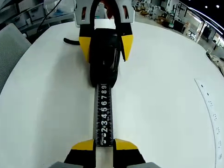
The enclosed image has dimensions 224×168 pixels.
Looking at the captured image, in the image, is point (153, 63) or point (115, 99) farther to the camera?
point (153, 63)

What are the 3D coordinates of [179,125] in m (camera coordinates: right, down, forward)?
(0.124, 0.071, 0.137)

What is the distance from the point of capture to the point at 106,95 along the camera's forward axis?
0.147 metres

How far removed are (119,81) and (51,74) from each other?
0.147 metres

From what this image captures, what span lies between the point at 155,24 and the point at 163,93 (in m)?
3.994

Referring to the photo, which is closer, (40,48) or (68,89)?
(68,89)

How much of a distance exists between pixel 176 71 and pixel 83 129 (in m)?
0.262

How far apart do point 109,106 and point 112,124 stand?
1.08 inches

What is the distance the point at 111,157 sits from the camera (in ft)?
0.340

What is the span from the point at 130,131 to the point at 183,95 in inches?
6.06

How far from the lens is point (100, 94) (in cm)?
14.6

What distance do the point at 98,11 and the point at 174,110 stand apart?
1.010 m

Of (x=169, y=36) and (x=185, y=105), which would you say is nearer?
(x=185, y=105)

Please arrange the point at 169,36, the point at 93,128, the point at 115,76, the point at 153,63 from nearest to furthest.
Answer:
1. the point at 93,128
2. the point at 115,76
3. the point at 153,63
4. the point at 169,36

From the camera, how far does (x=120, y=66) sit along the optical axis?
0.212m

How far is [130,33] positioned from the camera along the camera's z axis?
146 mm

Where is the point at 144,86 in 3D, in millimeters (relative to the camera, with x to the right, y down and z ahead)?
(63, 4, 183)

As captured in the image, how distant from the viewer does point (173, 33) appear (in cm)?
48.1

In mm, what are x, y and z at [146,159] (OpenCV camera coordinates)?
(52, 105, 103)

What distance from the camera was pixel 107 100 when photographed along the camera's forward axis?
0.142 meters

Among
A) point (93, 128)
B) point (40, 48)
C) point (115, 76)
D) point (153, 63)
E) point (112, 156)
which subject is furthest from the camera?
point (40, 48)

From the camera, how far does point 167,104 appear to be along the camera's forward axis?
0.532ft

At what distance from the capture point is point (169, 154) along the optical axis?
0.346ft
